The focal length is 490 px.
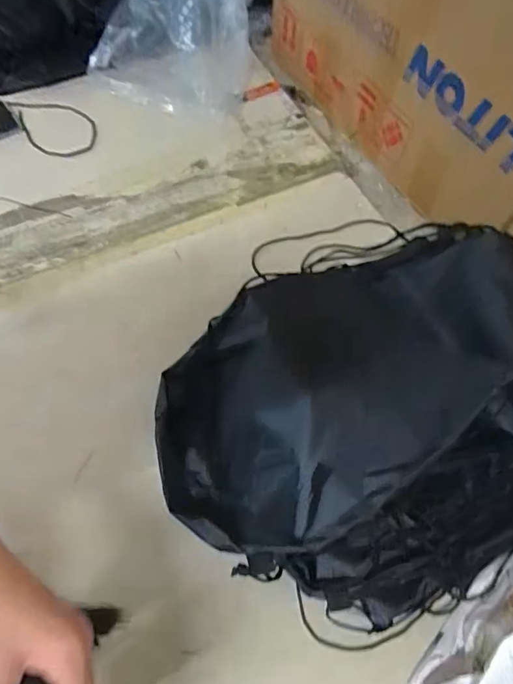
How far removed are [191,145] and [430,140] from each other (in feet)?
1.219

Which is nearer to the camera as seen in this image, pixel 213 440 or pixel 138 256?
pixel 213 440

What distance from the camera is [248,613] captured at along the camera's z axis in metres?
0.503

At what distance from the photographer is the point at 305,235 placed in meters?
0.777

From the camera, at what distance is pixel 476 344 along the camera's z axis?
0.581 metres

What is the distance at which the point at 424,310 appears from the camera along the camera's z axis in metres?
0.635

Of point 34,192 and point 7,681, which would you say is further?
point 34,192

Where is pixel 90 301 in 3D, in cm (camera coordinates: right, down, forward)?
(-23.3, -5.3, 71.9)

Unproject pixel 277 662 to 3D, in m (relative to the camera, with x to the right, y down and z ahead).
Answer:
(0.022, 0.338, 0.485)

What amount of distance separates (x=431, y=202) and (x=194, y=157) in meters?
0.386

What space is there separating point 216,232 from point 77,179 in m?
0.244

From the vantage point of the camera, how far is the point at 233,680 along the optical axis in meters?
0.478

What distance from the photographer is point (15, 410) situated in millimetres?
621

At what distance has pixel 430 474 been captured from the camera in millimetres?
547

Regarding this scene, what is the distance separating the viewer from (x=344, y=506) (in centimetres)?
47.3

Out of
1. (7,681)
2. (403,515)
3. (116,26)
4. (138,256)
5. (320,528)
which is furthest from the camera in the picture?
(116,26)

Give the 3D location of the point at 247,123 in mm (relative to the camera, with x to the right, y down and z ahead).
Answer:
(-14, -370, 901)

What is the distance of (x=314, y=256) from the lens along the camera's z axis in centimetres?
75.5

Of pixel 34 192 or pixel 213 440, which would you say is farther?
pixel 34 192

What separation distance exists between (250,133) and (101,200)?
283 millimetres

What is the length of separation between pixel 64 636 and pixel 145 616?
0.246m

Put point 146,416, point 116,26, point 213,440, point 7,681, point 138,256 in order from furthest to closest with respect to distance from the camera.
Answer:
point 116,26 > point 138,256 > point 146,416 > point 213,440 > point 7,681

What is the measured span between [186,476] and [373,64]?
74.5 cm
